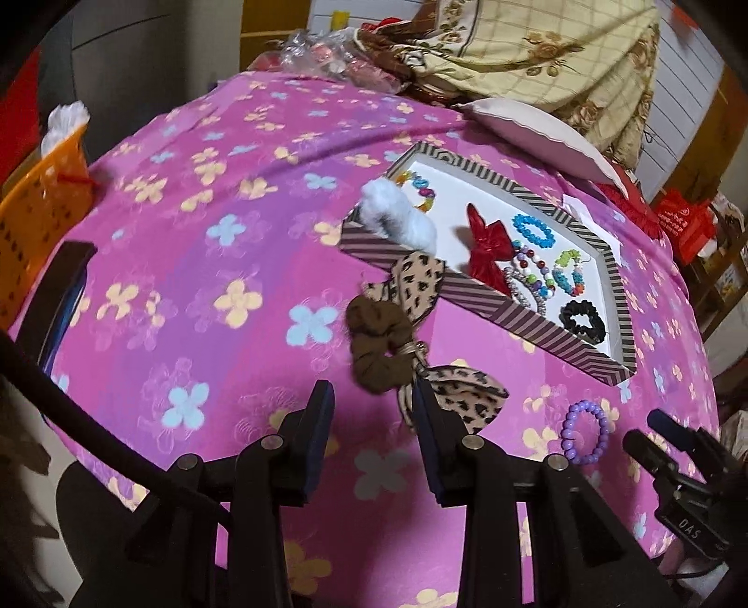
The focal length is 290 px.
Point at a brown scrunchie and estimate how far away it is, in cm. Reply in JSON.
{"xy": [380, 328], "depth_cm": 16.9}
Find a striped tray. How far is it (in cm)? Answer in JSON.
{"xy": [364, 245], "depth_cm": 23.5}
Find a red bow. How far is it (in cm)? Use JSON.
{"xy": [492, 245], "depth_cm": 27.0}
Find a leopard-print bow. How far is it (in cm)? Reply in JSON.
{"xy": [466, 391], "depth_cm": 16.7}
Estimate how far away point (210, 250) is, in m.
0.23
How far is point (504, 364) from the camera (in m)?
0.22
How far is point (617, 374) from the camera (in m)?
0.21
